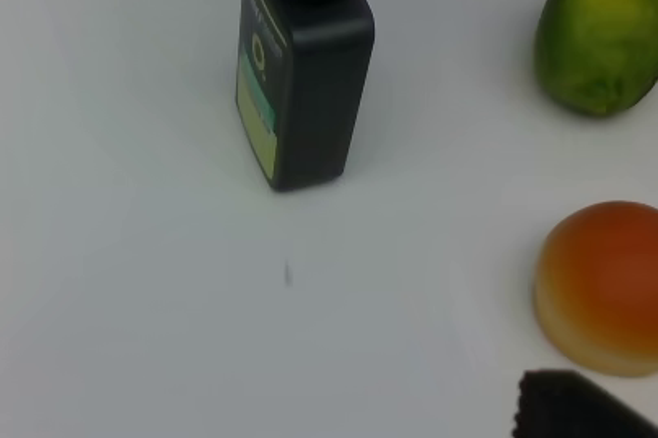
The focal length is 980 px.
Seen from the camera, the green fruit @ 606,30 lies at a depth of 426 millimetres.
The arm's lateral step to align the jaws with the pump bottle is 36 millimetres to the right.
From the viewpoint of this photo, the pump bottle is 352 millimetres away.
The approach-axis offset between the TCP and the peach-like fruit @ 622,285 is 205 millimetres.
